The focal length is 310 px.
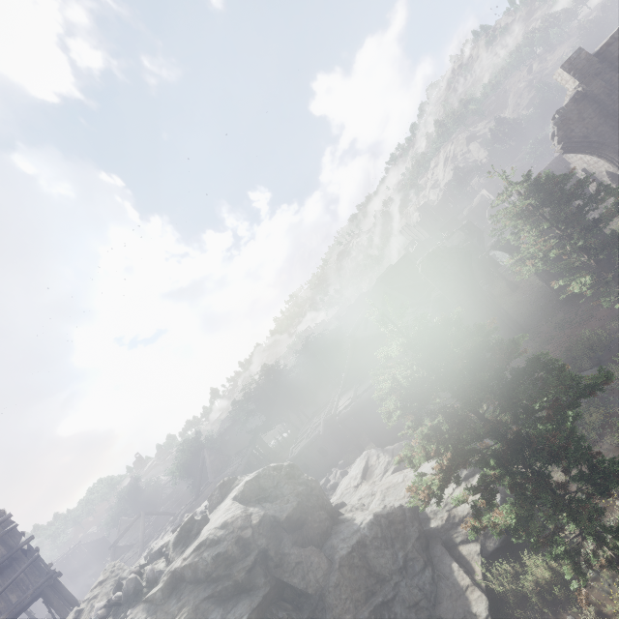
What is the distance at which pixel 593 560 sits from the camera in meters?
6.04

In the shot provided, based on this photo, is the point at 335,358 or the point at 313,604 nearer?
the point at 313,604

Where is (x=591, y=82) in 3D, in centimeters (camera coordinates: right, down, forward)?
(1681, -1352, 1845)

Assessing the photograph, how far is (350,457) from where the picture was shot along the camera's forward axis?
25656 mm

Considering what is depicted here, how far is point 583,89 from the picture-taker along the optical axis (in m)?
18.8

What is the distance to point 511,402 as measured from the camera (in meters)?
6.88

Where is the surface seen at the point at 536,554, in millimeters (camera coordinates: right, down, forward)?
(6446, 6969, 8797)

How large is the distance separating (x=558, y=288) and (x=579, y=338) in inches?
272

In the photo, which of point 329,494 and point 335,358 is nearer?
point 329,494

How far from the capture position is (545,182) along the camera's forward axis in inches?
542

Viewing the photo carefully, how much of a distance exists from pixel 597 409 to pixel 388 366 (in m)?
9.39

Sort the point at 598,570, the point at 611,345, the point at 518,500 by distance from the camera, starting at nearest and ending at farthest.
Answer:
the point at 518,500 → the point at 598,570 → the point at 611,345

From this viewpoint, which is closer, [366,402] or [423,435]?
[423,435]

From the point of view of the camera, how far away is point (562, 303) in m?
20.8

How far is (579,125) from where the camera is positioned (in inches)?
755

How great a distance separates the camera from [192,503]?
103ft

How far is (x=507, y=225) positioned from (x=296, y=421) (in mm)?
46333

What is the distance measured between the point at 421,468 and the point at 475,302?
12.7 m

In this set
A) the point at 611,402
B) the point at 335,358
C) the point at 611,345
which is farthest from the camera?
the point at 335,358

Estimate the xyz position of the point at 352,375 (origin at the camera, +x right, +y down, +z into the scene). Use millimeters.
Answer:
(3225, 4964, 23188)

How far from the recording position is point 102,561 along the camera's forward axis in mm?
59594

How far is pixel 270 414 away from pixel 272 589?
123ft

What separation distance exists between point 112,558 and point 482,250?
207 ft
